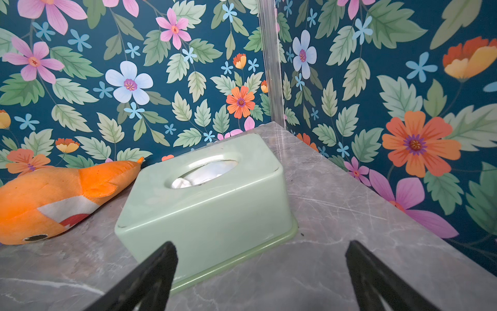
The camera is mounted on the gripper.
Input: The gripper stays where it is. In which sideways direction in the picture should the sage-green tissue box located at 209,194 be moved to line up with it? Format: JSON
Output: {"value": "right"}
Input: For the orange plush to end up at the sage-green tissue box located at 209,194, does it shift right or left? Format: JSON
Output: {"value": "right"}
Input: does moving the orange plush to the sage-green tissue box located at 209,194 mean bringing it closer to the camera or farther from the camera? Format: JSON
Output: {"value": "closer"}
